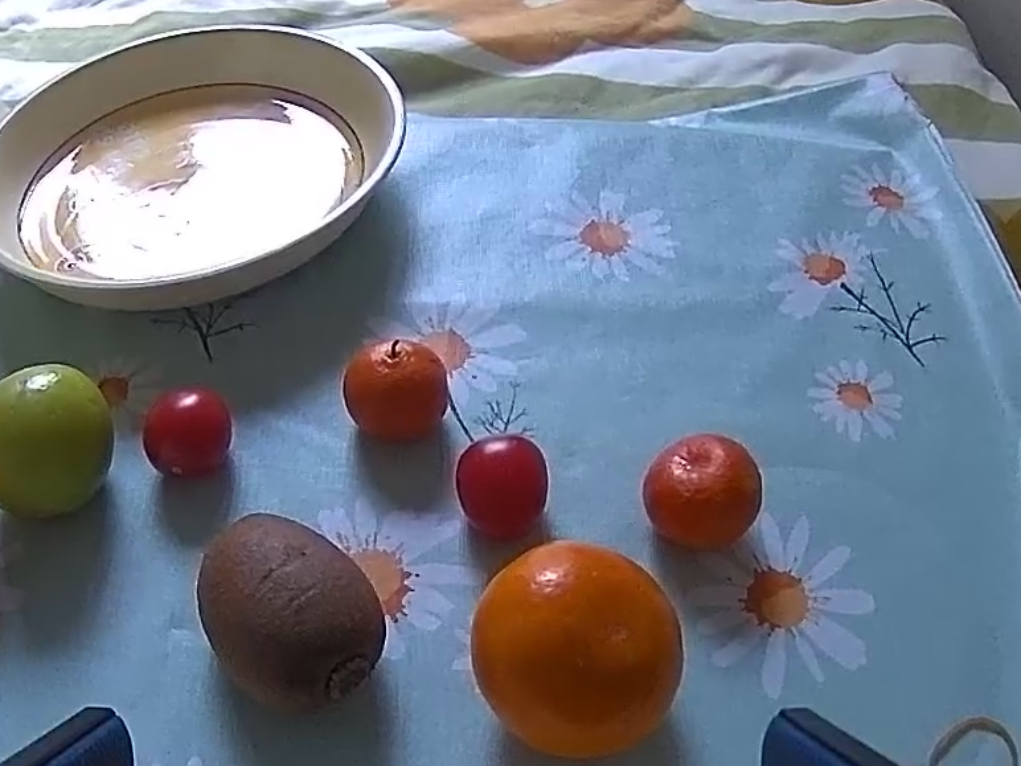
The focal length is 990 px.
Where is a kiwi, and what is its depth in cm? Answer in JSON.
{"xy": [290, 617], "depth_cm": 27.8}
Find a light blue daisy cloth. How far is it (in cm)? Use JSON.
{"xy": [790, 277], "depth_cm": 40.8}
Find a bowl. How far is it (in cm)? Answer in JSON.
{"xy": [195, 163], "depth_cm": 44.6}
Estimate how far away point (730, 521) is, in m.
0.311
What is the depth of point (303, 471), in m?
0.350
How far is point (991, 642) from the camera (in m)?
0.304
